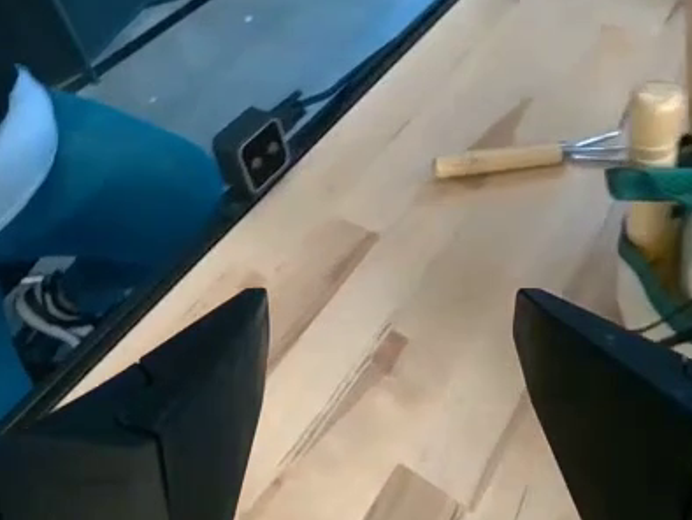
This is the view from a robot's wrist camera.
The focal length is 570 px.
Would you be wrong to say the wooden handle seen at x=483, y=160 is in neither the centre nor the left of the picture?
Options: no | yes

no

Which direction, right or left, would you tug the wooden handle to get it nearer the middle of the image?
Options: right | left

left

